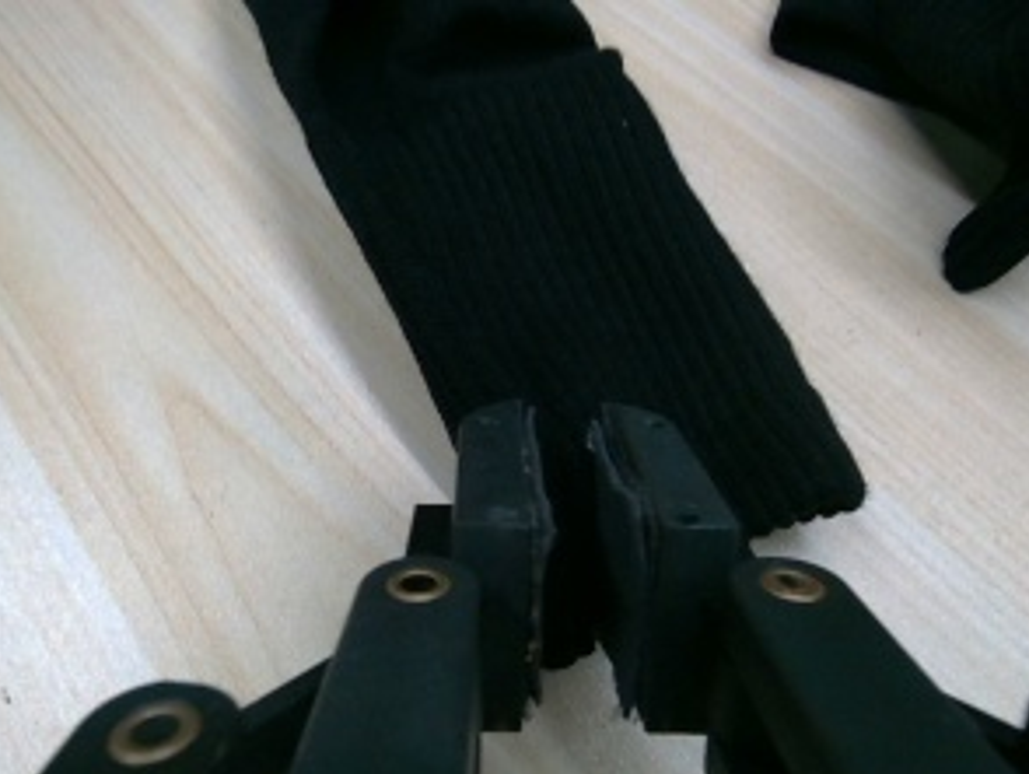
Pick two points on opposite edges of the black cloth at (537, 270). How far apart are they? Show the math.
Physical span ≈ 5.5 cm
Endpoints: (407, 332), (695, 197)
Span in pixels = √((695 - 407)² + (332 - 197)²) = 318 px
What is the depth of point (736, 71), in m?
0.17
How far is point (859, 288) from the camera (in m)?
0.14
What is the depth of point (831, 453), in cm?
9.9
